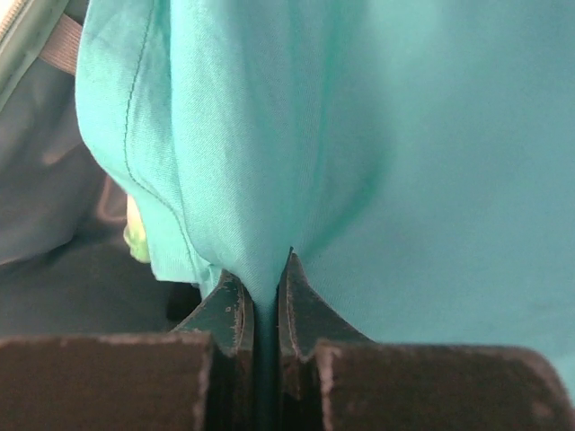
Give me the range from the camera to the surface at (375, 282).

0.197 m

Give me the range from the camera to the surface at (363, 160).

0.185 m

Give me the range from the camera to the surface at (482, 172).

0.200 m

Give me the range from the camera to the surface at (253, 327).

0.081 m

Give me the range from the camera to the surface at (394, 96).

0.186 m

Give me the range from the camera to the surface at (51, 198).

0.228 m

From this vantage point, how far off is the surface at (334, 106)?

0.174 m

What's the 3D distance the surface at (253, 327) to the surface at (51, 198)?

0.202 m

